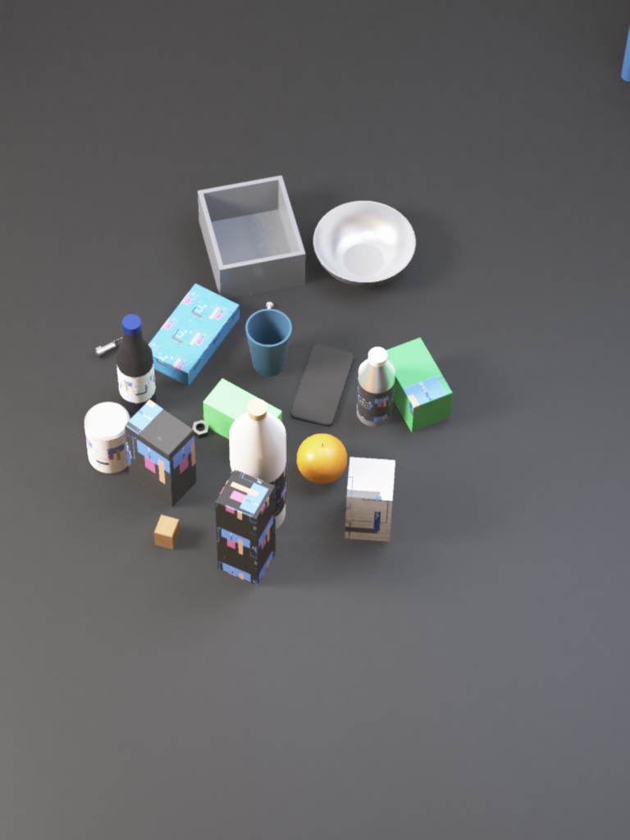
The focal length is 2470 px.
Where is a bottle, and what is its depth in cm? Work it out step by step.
Location: (134, 367)
Edge pixels: (117, 366), (153, 363)
Size in pixels = sqrt((153 - 117)^2 + (366 - 363)^2) = 36 px
Real size ≈ 5.8 cm
Distance from the camera = focal length * real size / size in pixels = 2470 * 5.8 / 36 = 397.9 cm
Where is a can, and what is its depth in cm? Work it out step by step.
Location: (107, 436)
Edge pixels: (86, 437), (125, 437)
Size in pixels = 125 - 86 = 39 px
Real size ≈ 6.3 cm
Distance from the camera = focal length * real size / size in pixels = 2470 * 6.3 / 39 = 399.0 cm
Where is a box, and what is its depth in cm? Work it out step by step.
Location: (369, 499)
Edge pixels: (347, 497), (391, 501)
Size in pixels = sqrt((391 - 347)^2 + (501 - 497)^2) = 44 px
Real size ≈ 7.0 cm
Distance from the camera = focal length * real size / size in pixels = 2470 * 7.0 / 44 = 393.0 cm
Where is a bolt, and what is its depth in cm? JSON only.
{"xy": [107, 348], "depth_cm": 421.7}
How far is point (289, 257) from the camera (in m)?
4.24
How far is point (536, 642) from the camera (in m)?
3.93
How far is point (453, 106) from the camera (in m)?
4.54
